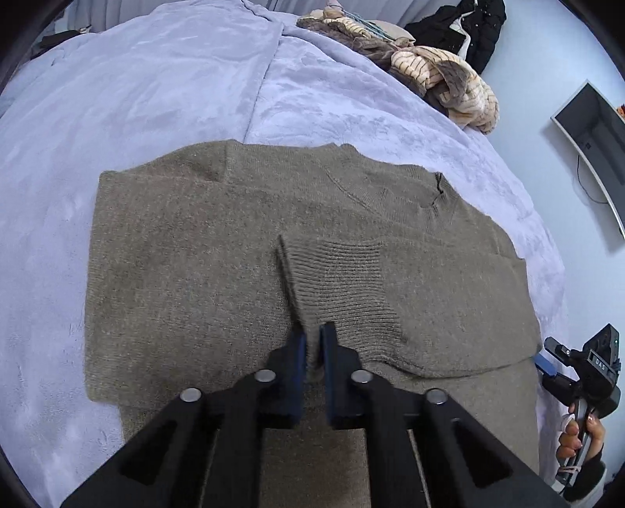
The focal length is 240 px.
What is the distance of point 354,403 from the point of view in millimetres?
70

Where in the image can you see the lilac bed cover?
[136, 86]

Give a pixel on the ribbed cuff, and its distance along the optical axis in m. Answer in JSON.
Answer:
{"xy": [344, 289], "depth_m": 0.142}

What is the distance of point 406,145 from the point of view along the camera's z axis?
10.06 inches

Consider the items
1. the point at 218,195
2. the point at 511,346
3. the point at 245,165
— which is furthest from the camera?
the point at 511,346

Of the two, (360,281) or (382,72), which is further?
(382,72)

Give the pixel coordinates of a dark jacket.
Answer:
(468,27)

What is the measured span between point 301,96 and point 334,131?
0.255 ft

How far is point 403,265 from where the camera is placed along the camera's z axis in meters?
0.17

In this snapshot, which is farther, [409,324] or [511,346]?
[511,346]

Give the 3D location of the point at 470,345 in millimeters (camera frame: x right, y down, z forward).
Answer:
(135, 68, 170)

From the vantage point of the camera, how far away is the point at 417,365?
14.3cm

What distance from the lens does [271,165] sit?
0.564 feet

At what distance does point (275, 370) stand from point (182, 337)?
0.05m

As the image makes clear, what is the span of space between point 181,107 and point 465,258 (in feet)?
1.06

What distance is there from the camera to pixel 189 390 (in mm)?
66

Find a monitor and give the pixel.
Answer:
[593, 132]

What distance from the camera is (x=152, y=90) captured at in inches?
6.49

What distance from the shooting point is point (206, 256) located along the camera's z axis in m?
0.12

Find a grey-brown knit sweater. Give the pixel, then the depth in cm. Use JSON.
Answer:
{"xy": [187, 254], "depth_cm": 12.0}

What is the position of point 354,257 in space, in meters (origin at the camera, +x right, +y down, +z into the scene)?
(0.025, -0.006, 0.152)

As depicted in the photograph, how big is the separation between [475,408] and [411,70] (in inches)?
25.00
